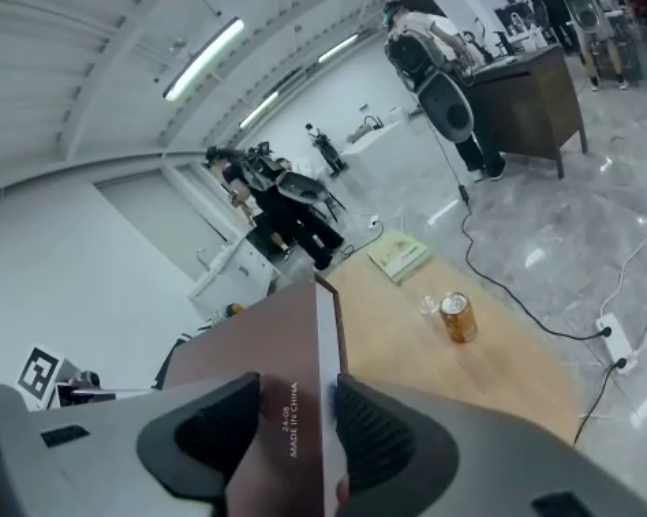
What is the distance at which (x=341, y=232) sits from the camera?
2666 millimetres

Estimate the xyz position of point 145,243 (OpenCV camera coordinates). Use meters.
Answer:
(-1.902, -0.197, 1.751)

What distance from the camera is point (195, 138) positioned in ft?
12.371

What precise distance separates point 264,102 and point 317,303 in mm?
6033

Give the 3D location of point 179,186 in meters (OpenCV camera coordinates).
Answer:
(-2.568, -1.368, 3.132)

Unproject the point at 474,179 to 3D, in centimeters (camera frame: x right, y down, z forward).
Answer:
(130.5, -69.2, 155.6)

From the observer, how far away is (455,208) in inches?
58.52

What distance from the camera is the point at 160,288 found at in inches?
64.28

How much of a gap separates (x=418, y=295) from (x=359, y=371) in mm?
282

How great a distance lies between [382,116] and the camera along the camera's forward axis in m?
5.169

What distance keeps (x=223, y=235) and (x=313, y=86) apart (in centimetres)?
456.4

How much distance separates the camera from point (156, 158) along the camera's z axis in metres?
2.691

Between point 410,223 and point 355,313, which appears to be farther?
point 410,223

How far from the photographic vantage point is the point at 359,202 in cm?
303.9

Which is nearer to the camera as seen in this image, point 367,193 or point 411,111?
point 367,193

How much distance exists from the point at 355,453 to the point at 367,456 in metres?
0.010

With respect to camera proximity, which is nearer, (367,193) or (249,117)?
(367,193)

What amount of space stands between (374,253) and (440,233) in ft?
2.821

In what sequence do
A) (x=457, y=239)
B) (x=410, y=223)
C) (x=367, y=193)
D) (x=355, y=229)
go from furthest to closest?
(x=367, y=193)
(x=355, y=229)
(x=410, y=223)
(x=457, y=239)

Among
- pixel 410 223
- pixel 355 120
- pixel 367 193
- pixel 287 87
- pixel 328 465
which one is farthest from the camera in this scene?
pixel 355 120

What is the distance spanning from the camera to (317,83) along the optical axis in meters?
4.633

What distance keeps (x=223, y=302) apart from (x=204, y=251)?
814mm

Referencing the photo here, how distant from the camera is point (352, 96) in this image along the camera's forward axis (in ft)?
15.947
